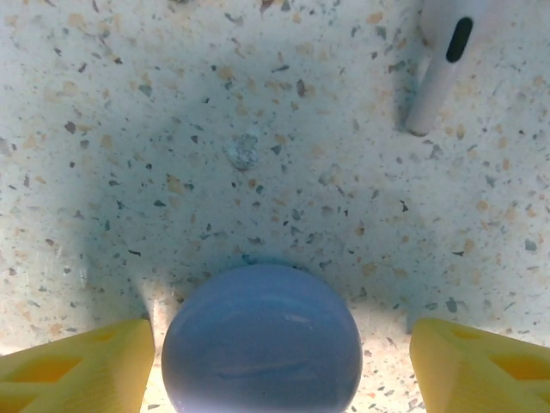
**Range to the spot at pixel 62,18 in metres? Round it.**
approx. 0.07 m

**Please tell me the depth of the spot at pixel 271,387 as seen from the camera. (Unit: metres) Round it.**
approx. 0.08 m

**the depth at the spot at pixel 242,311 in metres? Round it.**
approx. 0.07 m

